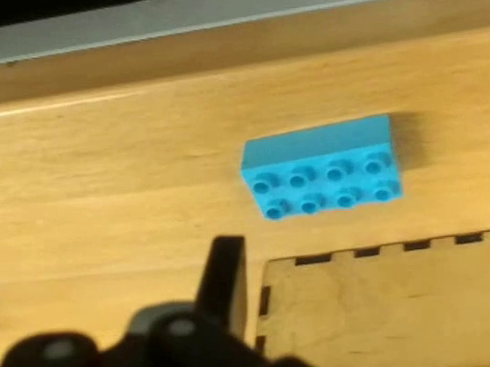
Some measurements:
(1) Jaw opening for the brick? No need to be exact. Reply in plain English.
Solution: A grasp on the brick requires a jaw opening of about 38mm.
(2) Camera distance of the brick? No need to be exact. Reply in plain English.
Solution: From where the picture was taken, the brick is about 286mm away.
(3) Longest side of the brick — how long? No need to be exact. Reply in plain English.
Solution: The estimated length of the brick is 66mm.
(4) The desk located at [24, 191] is how far from the camera? No need to be exact. Reply in plain English.
Solution: The range from the camera to the desk is 339mm.
